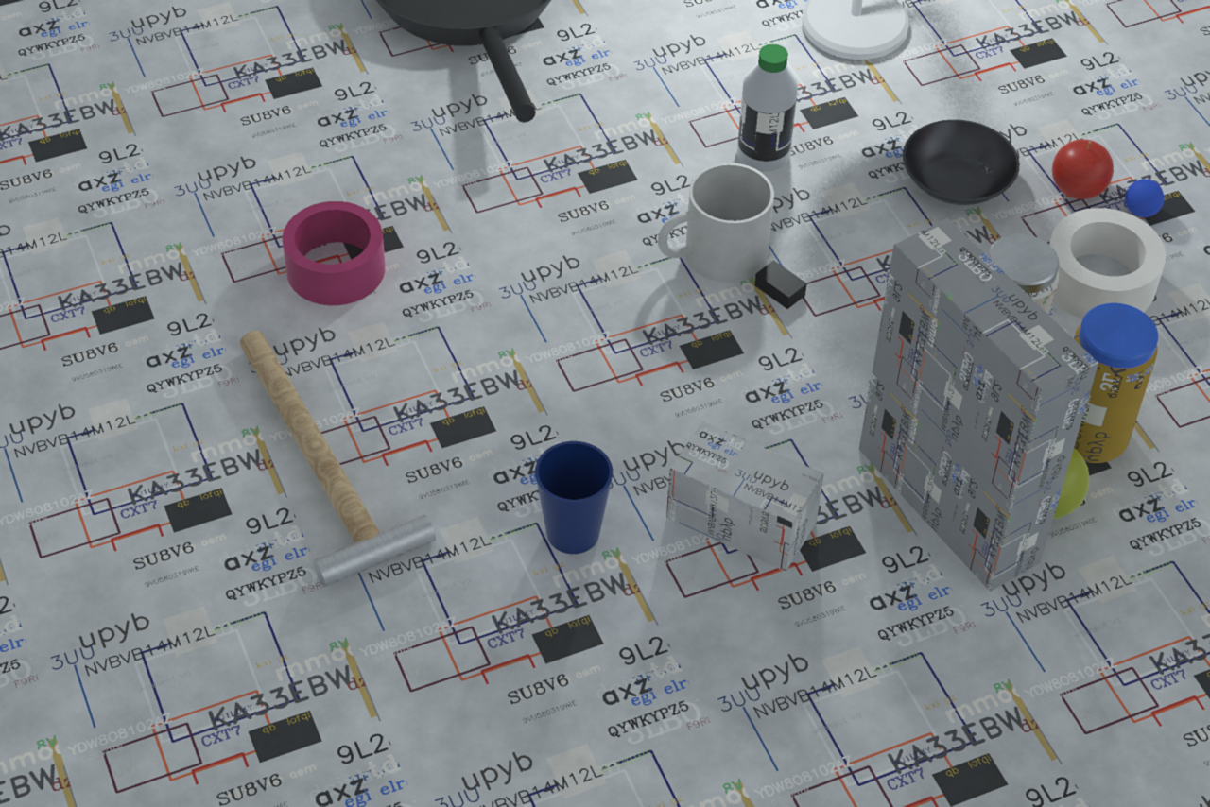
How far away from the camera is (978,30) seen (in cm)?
251.3

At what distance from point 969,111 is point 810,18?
0.213 meters

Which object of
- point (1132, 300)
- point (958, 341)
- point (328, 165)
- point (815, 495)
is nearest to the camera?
point (958, 341)

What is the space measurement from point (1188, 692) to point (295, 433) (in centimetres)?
84.9

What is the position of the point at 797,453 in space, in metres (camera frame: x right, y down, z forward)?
(0.183, 0.047, 2.117)

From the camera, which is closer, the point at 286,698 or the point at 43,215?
the point at 286,698

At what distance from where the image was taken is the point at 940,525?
6.712 ft

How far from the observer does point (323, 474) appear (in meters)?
2.061

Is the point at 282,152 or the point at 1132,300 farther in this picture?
the point at 282,152

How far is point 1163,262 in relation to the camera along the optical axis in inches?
87.42

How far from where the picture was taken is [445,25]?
2.496m

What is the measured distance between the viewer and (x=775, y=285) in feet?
7.318

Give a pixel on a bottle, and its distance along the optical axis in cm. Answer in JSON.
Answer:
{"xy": [768, 111], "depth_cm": 229.5}

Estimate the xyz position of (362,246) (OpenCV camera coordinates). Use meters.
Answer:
(-0.248, -0.161, 2.273)

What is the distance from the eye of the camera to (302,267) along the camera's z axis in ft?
7.200

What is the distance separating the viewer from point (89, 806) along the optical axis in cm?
186.1

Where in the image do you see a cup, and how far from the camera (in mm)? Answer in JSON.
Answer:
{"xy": [573, 494], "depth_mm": 2047}

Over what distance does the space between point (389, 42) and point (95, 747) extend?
0.930 meters

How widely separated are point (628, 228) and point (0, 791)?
0.856 meters
